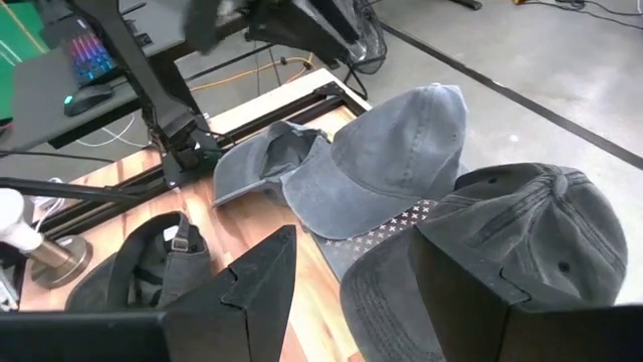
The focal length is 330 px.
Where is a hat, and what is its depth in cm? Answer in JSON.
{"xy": [387, 166], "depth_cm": 36.7}
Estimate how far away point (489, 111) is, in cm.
191.3
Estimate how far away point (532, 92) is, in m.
1.959
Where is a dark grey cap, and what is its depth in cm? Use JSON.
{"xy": [268, 155], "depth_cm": 68.1}
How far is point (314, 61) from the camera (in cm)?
263.0
